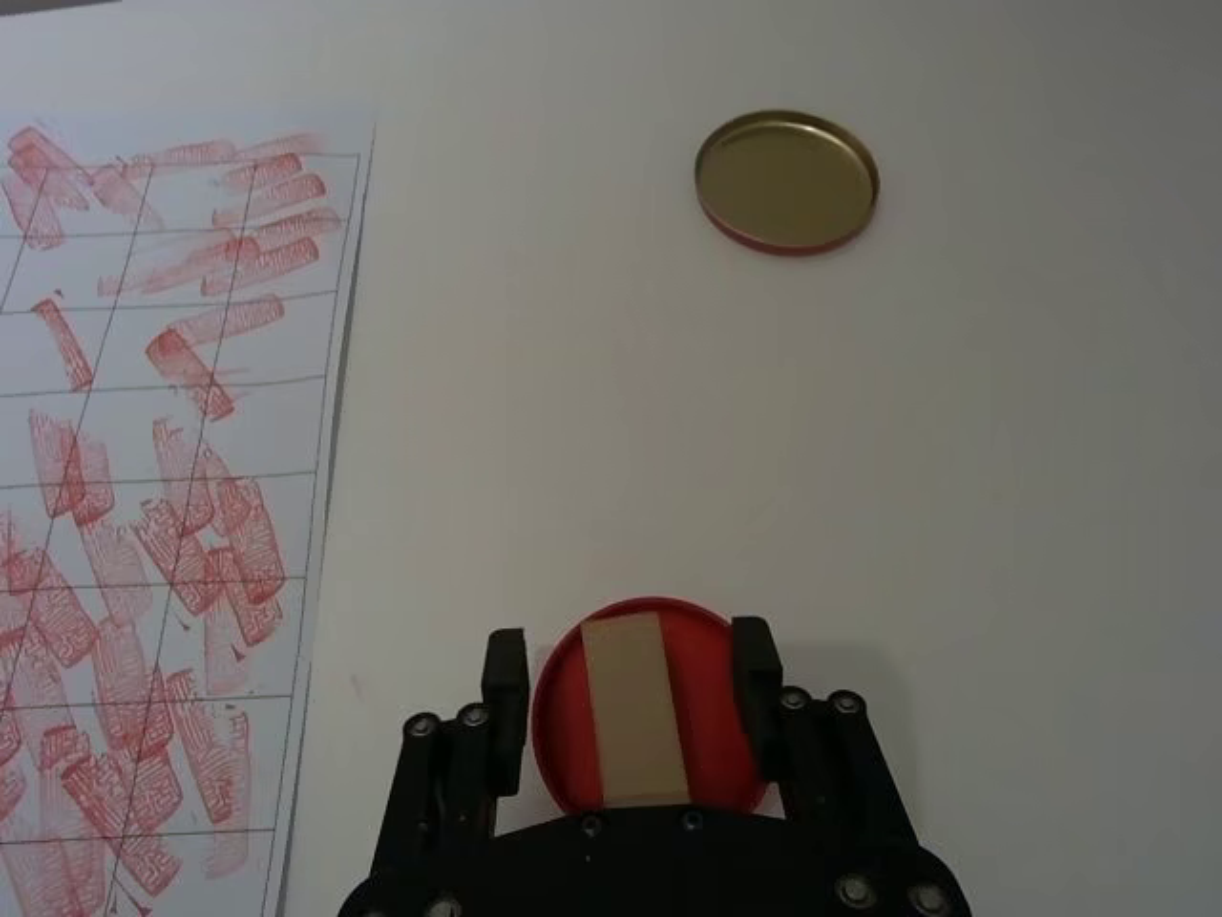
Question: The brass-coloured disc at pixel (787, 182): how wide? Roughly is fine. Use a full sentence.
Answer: Edge to edge, the brass-coloured disc at pixel (787, 182) spans 3 inches.

